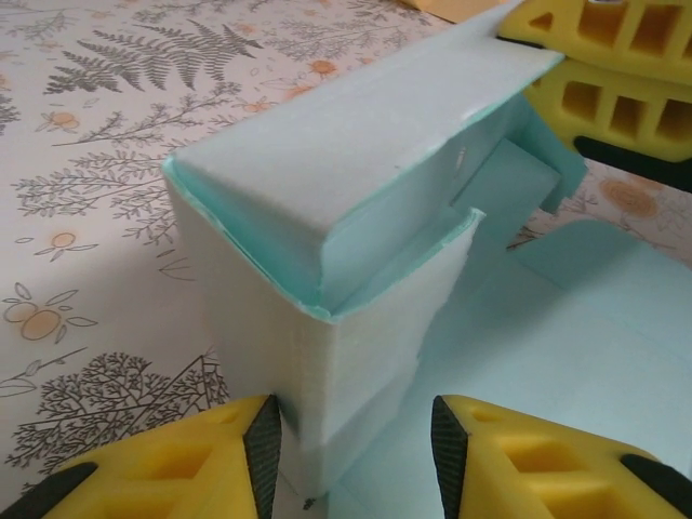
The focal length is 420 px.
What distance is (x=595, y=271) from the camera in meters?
0.23

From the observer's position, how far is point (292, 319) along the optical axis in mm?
70

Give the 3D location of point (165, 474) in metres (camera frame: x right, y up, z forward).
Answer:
(-0.031, -0.036, 0.071)

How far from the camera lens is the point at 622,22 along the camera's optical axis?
3.84 inches

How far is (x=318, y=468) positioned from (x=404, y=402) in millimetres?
55

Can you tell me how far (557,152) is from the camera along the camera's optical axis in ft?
0.69

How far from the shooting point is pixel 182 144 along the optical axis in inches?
9.29

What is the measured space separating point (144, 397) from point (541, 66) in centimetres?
15.7

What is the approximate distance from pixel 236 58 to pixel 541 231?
0.25m

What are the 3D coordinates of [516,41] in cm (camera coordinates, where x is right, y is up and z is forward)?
(4.7, 6.1, 11.7)

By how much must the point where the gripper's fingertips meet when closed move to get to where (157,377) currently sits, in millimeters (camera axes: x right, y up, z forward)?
(-70, -8, 55)

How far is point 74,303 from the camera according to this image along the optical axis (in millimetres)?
162

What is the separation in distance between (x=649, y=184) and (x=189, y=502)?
13.92 inches

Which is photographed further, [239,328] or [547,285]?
[547,285]

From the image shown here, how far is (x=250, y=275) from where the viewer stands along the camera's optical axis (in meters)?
0.07

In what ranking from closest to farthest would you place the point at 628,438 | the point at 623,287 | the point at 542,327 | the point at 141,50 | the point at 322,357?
the point at 322,357, the point at 628,438, the point at 542,327, the point at 623,287, the point at 141,50

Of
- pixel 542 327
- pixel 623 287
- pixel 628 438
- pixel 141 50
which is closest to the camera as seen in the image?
pixel 628 438

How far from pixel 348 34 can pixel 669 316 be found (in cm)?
33.2

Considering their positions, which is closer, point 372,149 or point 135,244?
point 372,149

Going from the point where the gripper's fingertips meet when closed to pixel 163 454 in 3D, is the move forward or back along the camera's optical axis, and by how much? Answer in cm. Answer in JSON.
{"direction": "back", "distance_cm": 2.4}

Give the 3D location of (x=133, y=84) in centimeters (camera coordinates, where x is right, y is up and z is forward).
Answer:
(-13.8, 11.2, 26.6)

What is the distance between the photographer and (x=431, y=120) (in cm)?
8.4

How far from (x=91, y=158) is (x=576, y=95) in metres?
0.22

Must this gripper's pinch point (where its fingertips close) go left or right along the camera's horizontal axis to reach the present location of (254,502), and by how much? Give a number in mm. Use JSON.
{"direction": "left", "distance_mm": 18}

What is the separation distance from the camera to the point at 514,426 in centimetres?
7.3

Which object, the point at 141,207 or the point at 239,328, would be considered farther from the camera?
the point at 141,207

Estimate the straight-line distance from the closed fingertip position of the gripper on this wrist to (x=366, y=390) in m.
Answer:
0.01
